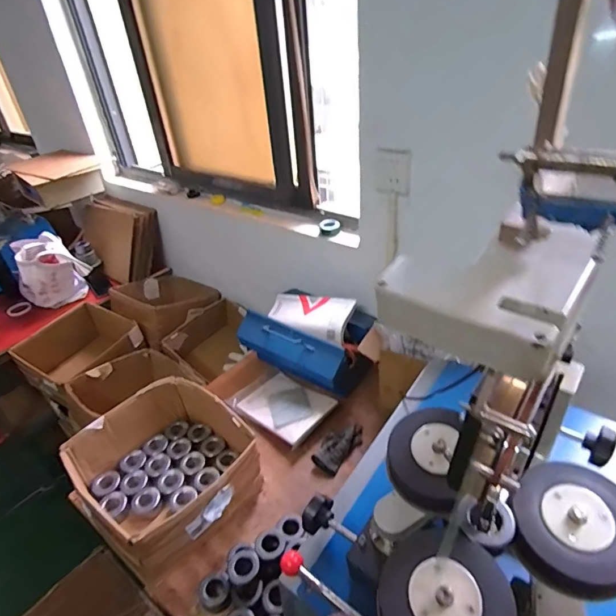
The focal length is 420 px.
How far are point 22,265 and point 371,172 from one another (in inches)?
50.77

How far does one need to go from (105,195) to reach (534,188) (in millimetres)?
1984

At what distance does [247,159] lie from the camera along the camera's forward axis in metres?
1.67

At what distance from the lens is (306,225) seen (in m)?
1.32

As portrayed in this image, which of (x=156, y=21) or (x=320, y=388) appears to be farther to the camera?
(x=156, y=21)

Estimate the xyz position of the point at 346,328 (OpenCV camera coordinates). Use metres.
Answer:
(0.105, 0.058, 1.160)

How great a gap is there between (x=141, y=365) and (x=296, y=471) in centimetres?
70.6

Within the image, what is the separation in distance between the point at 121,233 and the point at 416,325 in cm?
184.1

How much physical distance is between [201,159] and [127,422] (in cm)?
109.2

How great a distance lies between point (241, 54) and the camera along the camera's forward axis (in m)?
1.51

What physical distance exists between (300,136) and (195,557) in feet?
3.76

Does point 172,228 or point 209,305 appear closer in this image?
point 209,305

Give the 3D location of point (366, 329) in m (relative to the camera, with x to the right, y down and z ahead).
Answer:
(0.160, 0.059, 1.162)

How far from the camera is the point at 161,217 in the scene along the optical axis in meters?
1.78

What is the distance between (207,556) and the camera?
892 mm

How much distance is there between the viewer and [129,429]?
1025 millimetres

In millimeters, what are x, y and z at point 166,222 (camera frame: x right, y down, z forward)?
(-595, -357, 1796)

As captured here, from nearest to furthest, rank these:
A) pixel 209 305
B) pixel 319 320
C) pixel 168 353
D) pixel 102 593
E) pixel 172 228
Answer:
1. pixel 102 593
2. pixel 319 320
3. pixel 168 353
4. pixel 209 305
5. pixel 172 228

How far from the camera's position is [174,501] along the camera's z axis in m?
0.95

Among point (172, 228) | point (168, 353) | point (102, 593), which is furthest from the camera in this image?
point (172, 228)

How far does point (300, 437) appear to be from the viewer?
1.07 metres

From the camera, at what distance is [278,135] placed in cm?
133.2

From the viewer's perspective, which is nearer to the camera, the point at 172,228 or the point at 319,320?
the point at 319,320
